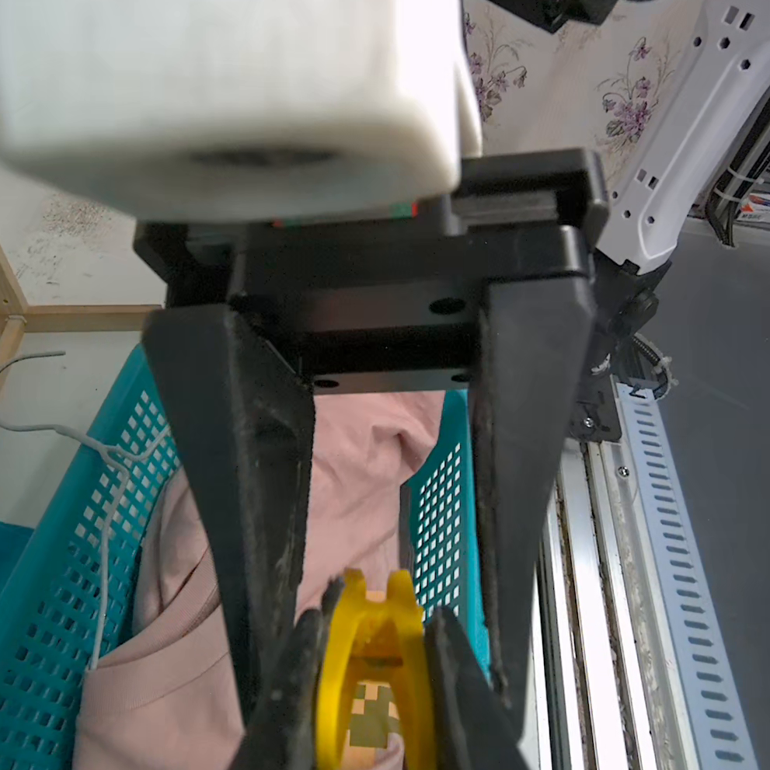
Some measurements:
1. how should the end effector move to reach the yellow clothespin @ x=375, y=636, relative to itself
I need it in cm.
Left by 0.1 centimeters / down by 0.5 centimeters / forward by 0.3 centimeters.
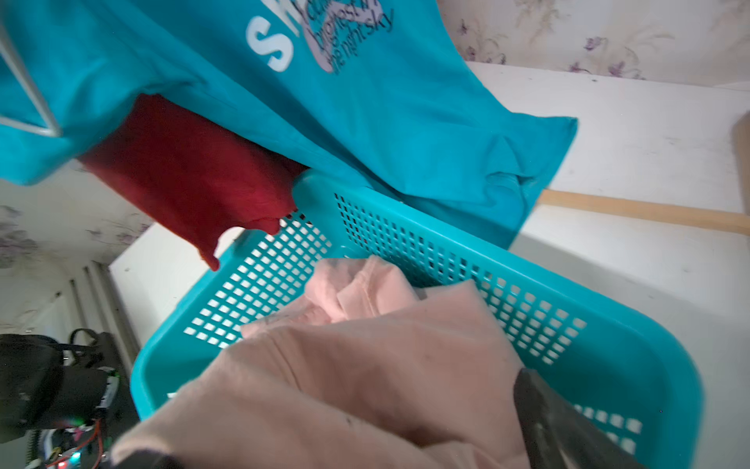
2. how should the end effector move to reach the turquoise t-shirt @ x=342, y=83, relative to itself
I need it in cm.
Left by 3.7 centimeters / up by 9.5 centimeters / forward by 22.3 centimeters.
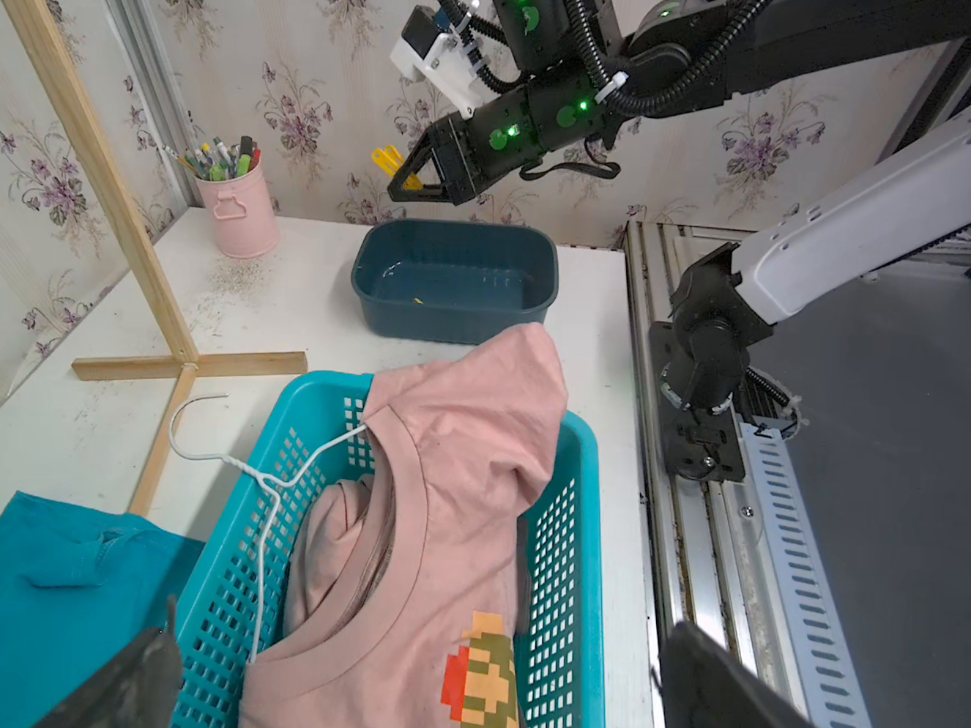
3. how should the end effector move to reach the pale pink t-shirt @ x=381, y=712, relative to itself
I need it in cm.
Left by 2.4 centimeters / down by 23.7 centimeters / forward by 12.6 centimeters.
